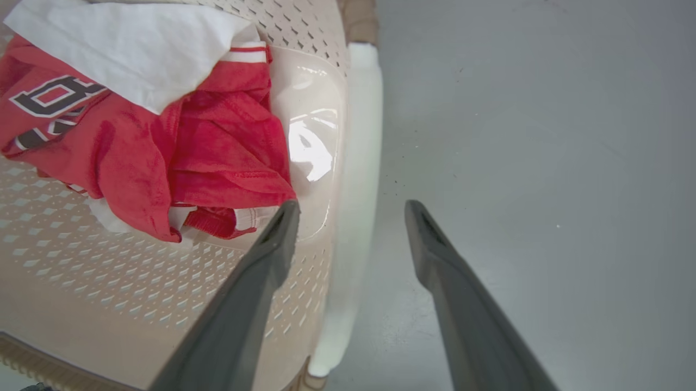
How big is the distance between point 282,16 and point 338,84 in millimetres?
69

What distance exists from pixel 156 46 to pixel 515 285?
379 millimetres

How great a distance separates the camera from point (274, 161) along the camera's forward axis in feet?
0.820

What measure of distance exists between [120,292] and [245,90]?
0.191 metres

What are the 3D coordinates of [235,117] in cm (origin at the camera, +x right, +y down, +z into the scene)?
(-9.3, -6.4, 22.6)

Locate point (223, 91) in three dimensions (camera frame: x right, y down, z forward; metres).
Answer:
(-0.100, -0.082, 0.218)

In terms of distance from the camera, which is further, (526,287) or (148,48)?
(526,287)

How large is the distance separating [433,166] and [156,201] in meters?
0.242

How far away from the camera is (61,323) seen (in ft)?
0.542

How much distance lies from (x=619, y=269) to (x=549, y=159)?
134mm

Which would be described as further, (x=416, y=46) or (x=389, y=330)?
(x=389, y=330)

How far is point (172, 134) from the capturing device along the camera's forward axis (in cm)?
20.3

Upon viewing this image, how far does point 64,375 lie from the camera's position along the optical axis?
13.3 cm

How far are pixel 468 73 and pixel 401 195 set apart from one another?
0.126 meters

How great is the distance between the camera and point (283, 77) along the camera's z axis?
249mm

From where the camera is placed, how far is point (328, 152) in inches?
10.26

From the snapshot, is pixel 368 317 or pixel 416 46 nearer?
pixel 416 46

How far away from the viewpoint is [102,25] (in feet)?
0.619

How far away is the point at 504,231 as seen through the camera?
260 mm

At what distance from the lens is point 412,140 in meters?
0.256

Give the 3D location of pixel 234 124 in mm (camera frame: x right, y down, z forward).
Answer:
(-95, -58, 229)
